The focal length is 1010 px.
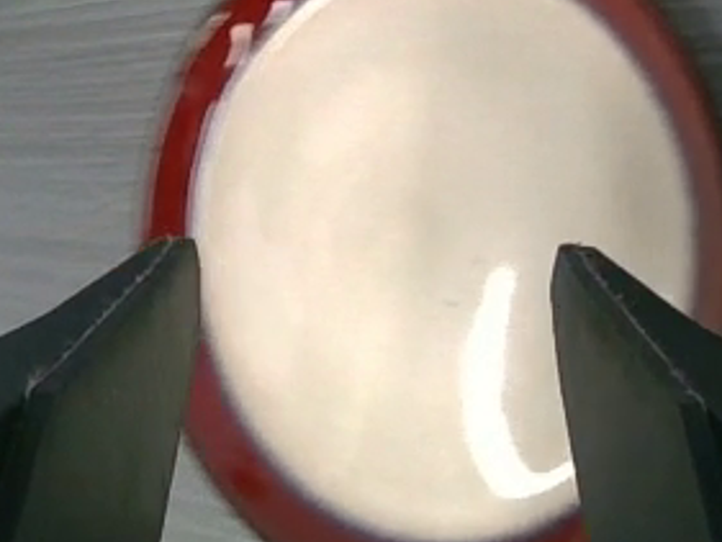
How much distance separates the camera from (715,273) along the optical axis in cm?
23.5

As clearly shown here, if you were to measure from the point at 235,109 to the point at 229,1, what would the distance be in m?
0.036

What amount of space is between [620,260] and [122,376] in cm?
17.6

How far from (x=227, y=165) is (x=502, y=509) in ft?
0.458

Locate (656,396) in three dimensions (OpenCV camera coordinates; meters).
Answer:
(0.027, 0.011, 0.093)

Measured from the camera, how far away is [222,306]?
340 millimetres

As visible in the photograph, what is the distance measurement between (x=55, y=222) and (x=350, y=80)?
16.3cm

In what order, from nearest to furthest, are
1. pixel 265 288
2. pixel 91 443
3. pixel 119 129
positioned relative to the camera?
pixel 91 443 → pixel 265 288 → pixel 119 129

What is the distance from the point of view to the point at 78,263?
39.9 centimetres

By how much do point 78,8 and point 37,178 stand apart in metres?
0.072

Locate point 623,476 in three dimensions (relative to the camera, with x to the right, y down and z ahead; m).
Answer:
(0.027, 0.021, 0.107)

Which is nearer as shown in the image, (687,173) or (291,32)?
(687,173)

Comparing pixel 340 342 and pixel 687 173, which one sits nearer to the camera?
pixel 687 173

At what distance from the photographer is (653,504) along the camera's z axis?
9.5 cm

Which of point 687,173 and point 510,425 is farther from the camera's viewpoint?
point 510,425

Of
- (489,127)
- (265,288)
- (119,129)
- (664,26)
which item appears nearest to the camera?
(664,26)

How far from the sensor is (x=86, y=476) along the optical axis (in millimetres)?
98

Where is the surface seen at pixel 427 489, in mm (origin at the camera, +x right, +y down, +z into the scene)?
(19, 62, 298)

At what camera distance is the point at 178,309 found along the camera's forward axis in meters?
0.136

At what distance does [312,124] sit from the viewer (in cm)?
31.3

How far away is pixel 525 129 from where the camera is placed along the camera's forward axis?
0.890 ft

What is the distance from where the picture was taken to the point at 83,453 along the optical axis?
97 millimetres

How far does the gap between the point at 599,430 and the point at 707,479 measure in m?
0.040
